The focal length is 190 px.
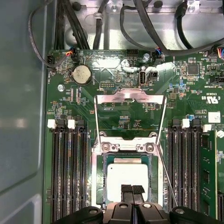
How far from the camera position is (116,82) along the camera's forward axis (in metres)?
0.205

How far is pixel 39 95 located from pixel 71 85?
1.40 inches

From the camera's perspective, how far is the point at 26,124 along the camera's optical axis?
0.557 ft

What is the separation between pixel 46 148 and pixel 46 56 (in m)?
0.103

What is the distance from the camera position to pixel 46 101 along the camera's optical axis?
0.685 feet

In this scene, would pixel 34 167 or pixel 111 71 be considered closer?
pixel 34 167

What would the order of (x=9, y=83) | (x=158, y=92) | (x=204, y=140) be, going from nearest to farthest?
1. (x=9, y=83)
2. (x=204, y=140)
3. (x=158, y=92)

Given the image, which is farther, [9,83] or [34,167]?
[34,167]

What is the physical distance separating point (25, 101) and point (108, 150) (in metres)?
0.094

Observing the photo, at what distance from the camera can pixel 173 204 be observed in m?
0.190

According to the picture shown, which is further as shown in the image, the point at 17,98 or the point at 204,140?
the point at 204,140

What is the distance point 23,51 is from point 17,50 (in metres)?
0.011

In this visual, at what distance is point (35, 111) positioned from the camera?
0.187 m

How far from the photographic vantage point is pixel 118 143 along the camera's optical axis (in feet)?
0.635

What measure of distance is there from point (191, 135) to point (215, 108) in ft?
0.133

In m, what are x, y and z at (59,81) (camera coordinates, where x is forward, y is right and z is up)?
(0.209, -0.059, 0.034)

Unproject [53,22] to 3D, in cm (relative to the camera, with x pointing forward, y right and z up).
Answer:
(22.5, -7.1, 10.8)

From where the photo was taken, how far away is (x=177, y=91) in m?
0.200

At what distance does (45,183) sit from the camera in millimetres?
199

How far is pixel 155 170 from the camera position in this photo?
0.636ft

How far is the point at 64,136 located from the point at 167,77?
130mm

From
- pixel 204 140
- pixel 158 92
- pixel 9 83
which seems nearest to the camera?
pixel 9 83

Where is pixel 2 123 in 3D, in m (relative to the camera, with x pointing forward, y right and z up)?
(0.135, -0.080, -0.008)
